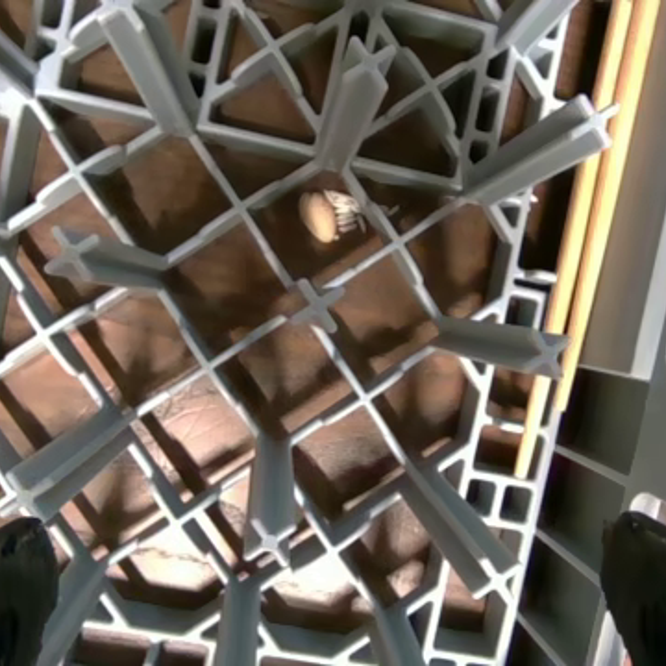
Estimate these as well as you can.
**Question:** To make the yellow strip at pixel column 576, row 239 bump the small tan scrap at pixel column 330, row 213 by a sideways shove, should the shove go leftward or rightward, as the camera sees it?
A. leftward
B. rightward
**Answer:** A.

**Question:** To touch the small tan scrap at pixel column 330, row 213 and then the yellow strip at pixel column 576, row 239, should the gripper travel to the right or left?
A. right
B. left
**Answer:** A.

